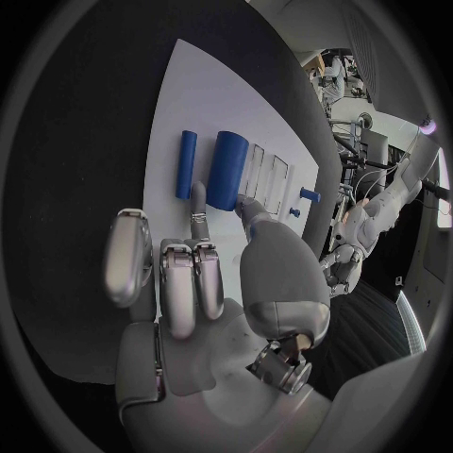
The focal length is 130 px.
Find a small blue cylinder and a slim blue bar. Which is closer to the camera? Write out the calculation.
Small blue cylinder: at (230, 153), depth ~ 11.0 cm
Slim blue bar: at (315, 197), depth ~ 21.6 cm
Compare the depths: 11.0 < 21.6
Closer: small blue cylinder
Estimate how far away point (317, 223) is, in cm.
40.5
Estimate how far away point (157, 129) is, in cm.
9.5
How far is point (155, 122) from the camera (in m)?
0.09
